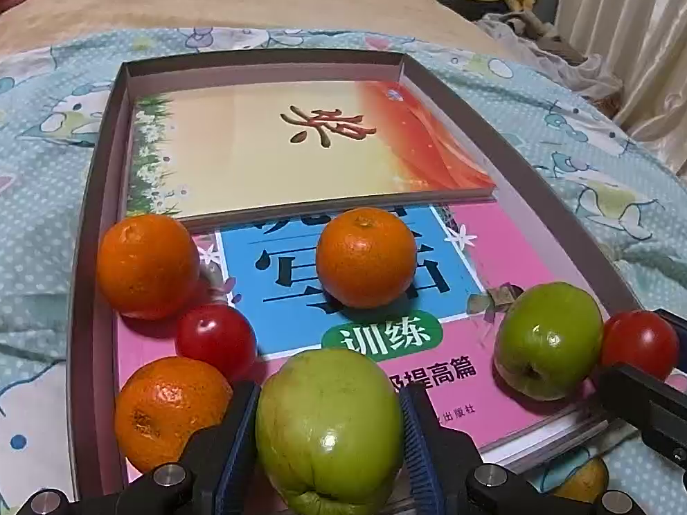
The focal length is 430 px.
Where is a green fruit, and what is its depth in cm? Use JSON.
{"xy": [328, 434], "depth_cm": 9.2}
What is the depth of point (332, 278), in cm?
16.1
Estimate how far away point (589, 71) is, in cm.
100.6
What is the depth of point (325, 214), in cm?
20.8
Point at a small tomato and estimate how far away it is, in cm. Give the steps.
Location: (215, 339)
Opposite edges: (181, 318), (256, 357)
Size in pixels = sqrt((256 - 181)**2 + (357 - 318)**2) = 85 px
Real size ~ 2.8 cm
Distance = focal length * real size / size in pixels = 430 * 2.8 / 85 = 14.2 cm
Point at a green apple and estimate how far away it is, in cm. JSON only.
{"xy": [547, 339], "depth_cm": 13.8}
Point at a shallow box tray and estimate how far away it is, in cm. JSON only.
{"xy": [84, 254], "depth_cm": 14.1}
